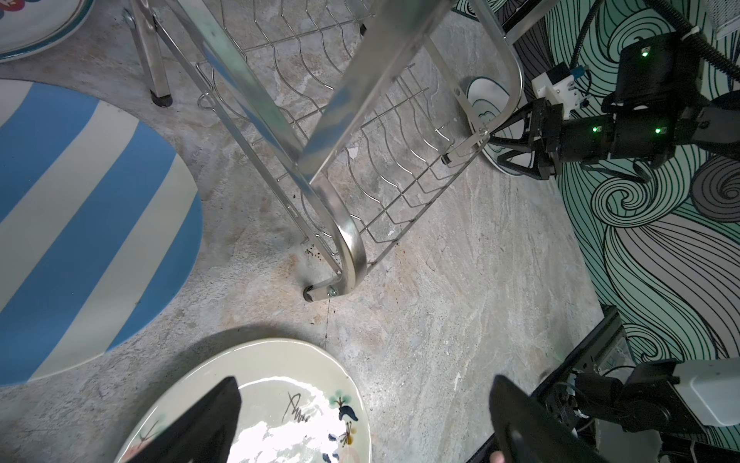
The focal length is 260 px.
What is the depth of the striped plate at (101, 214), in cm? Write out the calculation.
Actual size ≈ 18.9 cm
Opposite edges: (101, 101), (101, 354)
Size in pixels = 354 − 101 = 253 px
Distance = focal length × actual size / size in pixels = 260 × 18.9 / 253 = 19.4 cm
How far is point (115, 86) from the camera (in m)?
0.23
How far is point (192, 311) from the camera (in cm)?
22.4
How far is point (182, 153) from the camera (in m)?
0.25
